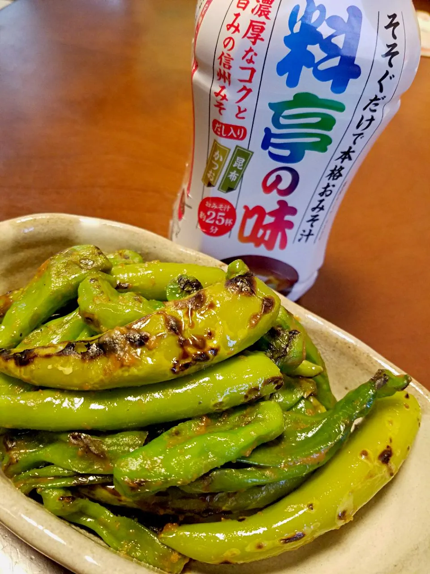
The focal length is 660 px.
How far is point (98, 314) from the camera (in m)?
0.224
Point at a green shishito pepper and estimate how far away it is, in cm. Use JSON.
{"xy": [313, 496], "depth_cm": 21.9}
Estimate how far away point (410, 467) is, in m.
0.246
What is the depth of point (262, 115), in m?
0.251
